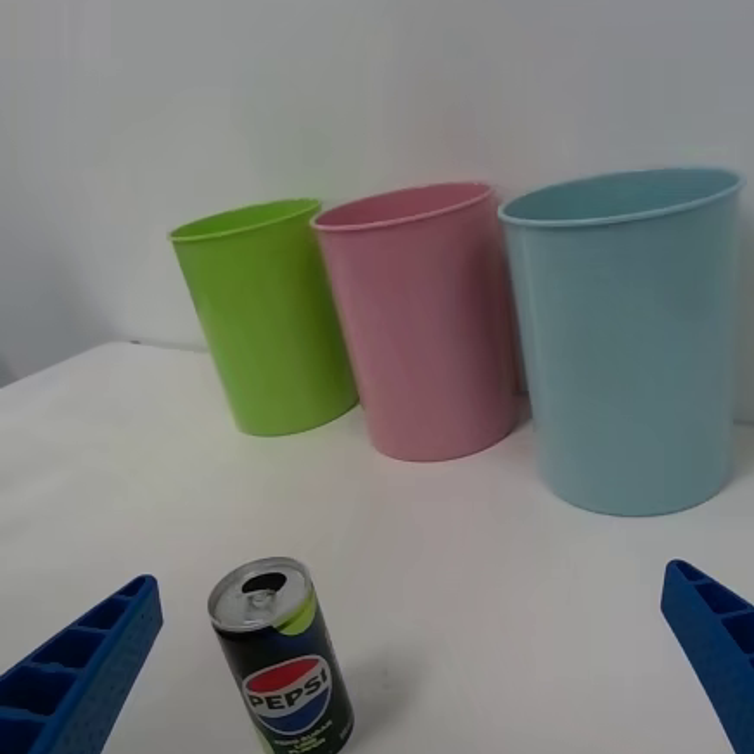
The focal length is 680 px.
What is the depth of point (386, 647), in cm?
42.7
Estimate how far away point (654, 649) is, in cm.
38.7
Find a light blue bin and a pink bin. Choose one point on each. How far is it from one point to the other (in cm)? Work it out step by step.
Light blue bin: pixel (626, 315), depth ≈ 43.1 cm
Pink bin: pixel (422, 300), depth ≈ 55.7 cm
Offset in the image plane ≈ 12.9 cm
Depth offset = 55.7 - 43.1 = 12.6 cm
Total distance = √(offset in the image plane² + depth offset²) = √(12.9² + 12.6²) = 18.0 cm
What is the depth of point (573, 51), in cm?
54.3
